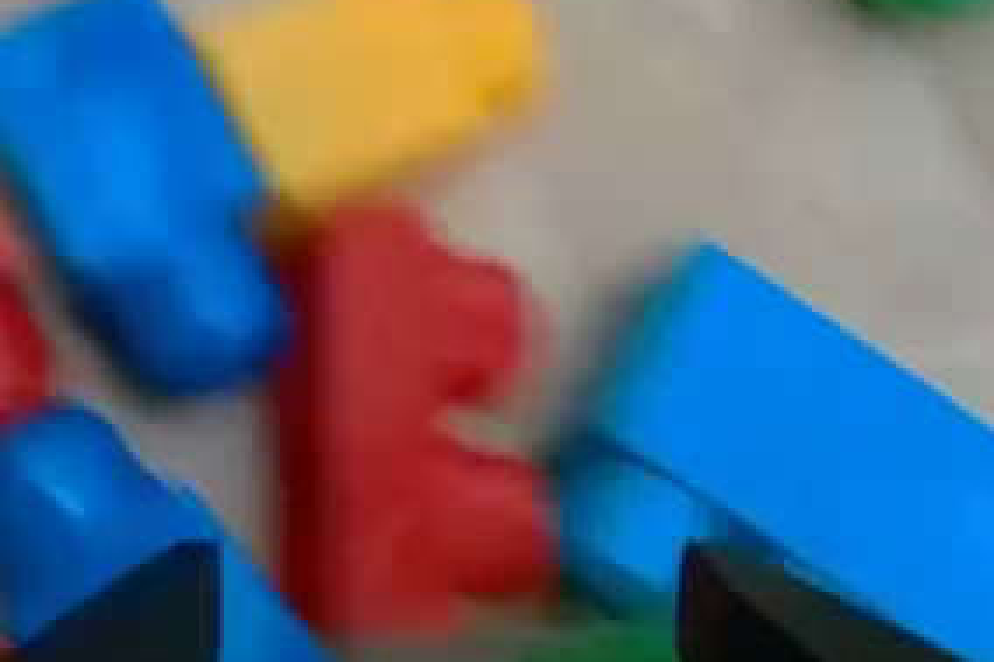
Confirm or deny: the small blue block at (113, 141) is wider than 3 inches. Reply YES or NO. NO
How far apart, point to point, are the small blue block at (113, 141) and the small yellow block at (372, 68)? 1.6 inches
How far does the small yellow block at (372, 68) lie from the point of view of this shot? 6.8 inches
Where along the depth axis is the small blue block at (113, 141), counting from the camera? 6.4 inches
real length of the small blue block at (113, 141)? 2.4 inches
